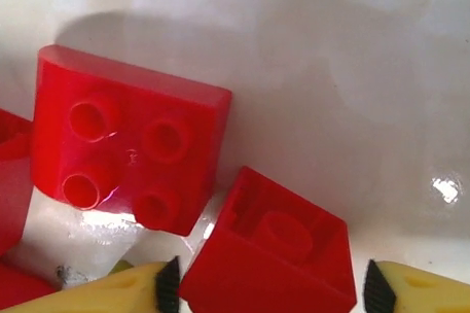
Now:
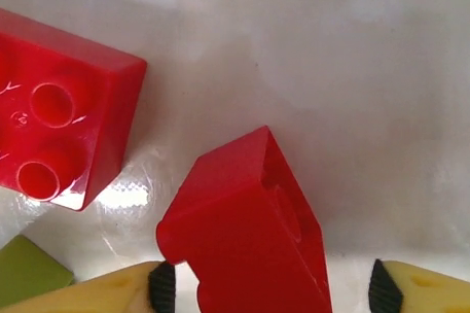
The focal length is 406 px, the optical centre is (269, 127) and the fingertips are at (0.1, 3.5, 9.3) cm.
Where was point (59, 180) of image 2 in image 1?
[168, 210]
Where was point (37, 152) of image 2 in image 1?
[147, 185]
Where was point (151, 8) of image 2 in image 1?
[234, 42]
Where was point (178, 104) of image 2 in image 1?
[263, 129]
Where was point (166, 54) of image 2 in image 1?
[249, 82]
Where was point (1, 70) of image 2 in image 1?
[116, 114]
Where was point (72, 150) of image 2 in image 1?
[175, 180]
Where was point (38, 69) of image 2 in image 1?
[147, 111]
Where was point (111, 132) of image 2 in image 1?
[207, 160]
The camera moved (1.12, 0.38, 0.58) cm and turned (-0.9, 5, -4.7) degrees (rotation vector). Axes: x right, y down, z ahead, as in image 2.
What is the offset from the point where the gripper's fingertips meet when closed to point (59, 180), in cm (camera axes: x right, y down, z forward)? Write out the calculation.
In image 1: (168, 210)
Lens distortion: small
Without the rotation = (168, 210) rotated by (0.9, -5, 4.7) degrees = (123, 195)
Parallax in x = 123 − 59 = 64 px
Pixels from centre = 123 − 269 = -146 px
Depth = (focal length × move right − pixels from centre × move ahead) ÷ parallax = (406 × 1.12 − (-146) × 0.58) ÷ 64 = (454.72 − (-84.68)) ÷ 64 = 539.4 ÷ 64 = 8.4 cm
Right of the camera = (x − centre x) × depth ÷ focal length = (59 − 269) × 8.4 ÷ 406 = -4.3 cm
Down from the camera = (y − centre y) × depth ÷ focal length = (180 − 127) × 8.4 ÷ 406 = 1.1 cm
Offset = (right, down, depth) − fingertips = (-4.3, 1.1, 8.4) − (0.1, 3.5, 9.3) = (-4.4, -2.4, -0.9) cm
Would closing now pinch that exact spot? no
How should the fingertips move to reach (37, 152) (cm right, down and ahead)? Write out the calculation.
In image 1: (147, 185)
Lens distortion: small
Without the rotation = (147, 185) rotated by (0.9, -5, 4.7) degrees = (103, 168)
Parallax in x = 103 − 37 = 66 px
Pixels from centre = 103 − 269 = -166 px
Depth = (focal length × move right − pixels from centre × move ahead) ÷ parallax = (406 × 1.12 − (-166) × 0.58) ÷ 66 = (454.72 − (-96.28)) ÷ 66 = 551 ÷ 66 = 8.3 cm
Right of the camera = (x − centre x) × depth ÷ focal length = (37 − 269) × 8.3 ÷ 406 = -4.7 cm
Down from the camera = (y − centre y) × depth ÷ focal length = (152 − 127) × 8.3 ÷ 406 = 0.5 cm
Offset = (right, down, depth) − fingertips = (-4.7, 0.5, 8.3) − (0.1, 3.5, 9.3) = (-4.8, -3.0, -1.0) cm
Would closing now pinch that exact spot? no
